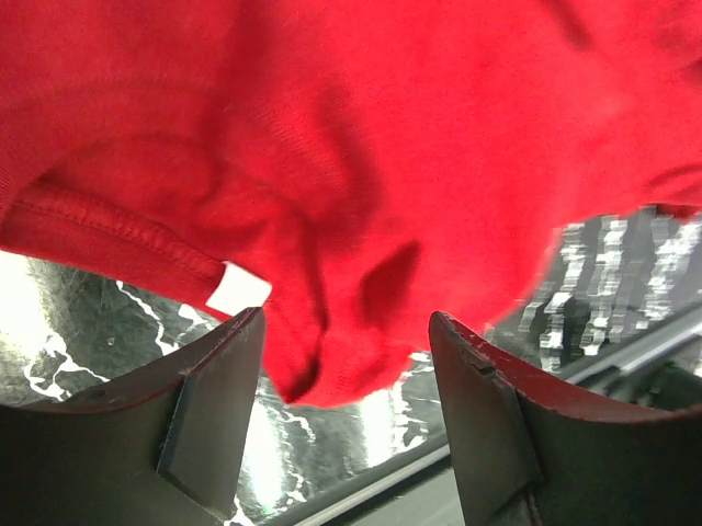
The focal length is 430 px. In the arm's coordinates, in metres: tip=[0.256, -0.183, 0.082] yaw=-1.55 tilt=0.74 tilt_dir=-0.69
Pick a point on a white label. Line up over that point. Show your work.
White label: pixel (239, 290)
Going straight down, the gripper lands at: (275, 266)
Gap right in the picture ≈ -0.019 m
Gap up in the picture ≈ -0.006 m
Picture right, in the arm's axes = (cos(yaw), sin(yaw)) = (cos(-1.55), sin(-1.55)) = (0.021, -1.000)
Picture up, in the arm's axes = (-sin(yaw), cos(yaw)) = (1.000, 0.021)
Move = gap right × picture right + gap up × picture up = -0.019 × (0.021, -1.000) + (-0.006) × (1.000, 0.021) = (-0.006, 0.019) m
New position = tip + move = (0.256, -0.183) + (-0.006, 0.019) = (0.250, -0.164) m
Distance to move = √((-0.006)² + 0.019²) = 0.01992 m
Already lined up (within 0.02 m)? 0.01992 < 0.02, so yes
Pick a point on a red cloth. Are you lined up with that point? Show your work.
Red cloth: pixel (269, 174)
Going straight down, the gripper lands at: (275, 266)
Gap right in the picture ≈ -0.005 m
Gap up in the picture ≈ 0.045 m
Picture right, in the arm's axes = (cos(yaw), sin(yaw)) = (cos(-1.55), sin(-1.55)) = (0.021, -1.000)
Picture up, in the arm's axes = (-sin(yaw), cos(yaw)) = (1.000, 0.021)
Move = gap right × picture right + gap up × picture up = -0.005 × (0.021, -1.000) + 0.045 × (1.000, 0.021) = (0.045, 0.006) m
New position = tip + move = (0.256, -0.183) + (0.045, 0.006) = (0.301, -0.177) m
Distance to move = √(0.045² + 0.006²) = 0.045 m
Lined up (within 0.02 m)? 0.045 ≥ 0.02, so no
